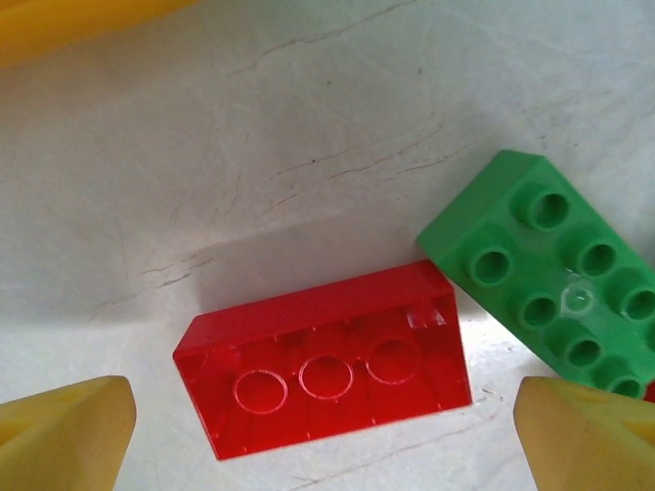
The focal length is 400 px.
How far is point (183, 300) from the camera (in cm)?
11.0
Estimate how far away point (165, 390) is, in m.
0.119
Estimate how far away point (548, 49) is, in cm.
9.3
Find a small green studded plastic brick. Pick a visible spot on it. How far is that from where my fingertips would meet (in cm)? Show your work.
Where the fingertips would meet: at (325, 398), depth: about 9.3 cm
Small green studded plastic brick: at (519, 239), depth: about 8.6 cm
Forward = object depth - fingertip depth = 8.6 - 9.3 = -0.7 cm
Right of the fingertips: about 4.1 cm
Down from the fingertips: about -3.7 cm
Distance = sqrt(forward^2 + right^2 + down^2) = sqrt((-0.7)^2 + 4.1^2 + (-3.7)^2) = 5.6 cm
